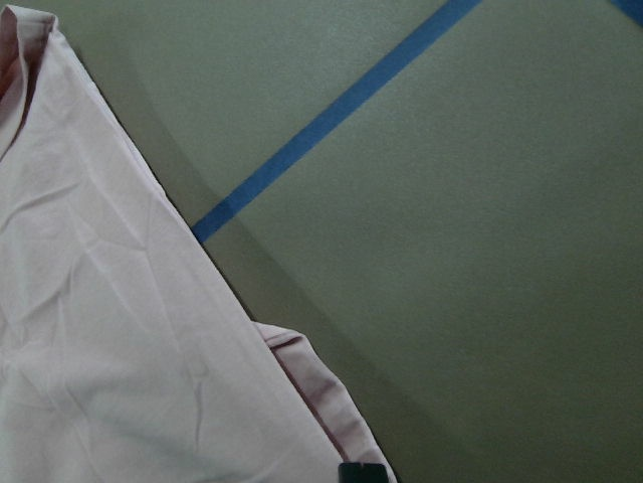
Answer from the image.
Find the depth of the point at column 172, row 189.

Approx. 222 millimetres.

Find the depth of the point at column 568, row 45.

Approx. 175 millimetres.

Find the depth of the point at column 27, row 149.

Approx. 253 millimetres.

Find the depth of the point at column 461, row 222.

Approx. 178 millimetres.

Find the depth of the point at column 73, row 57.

Approx. 248 millimetres.

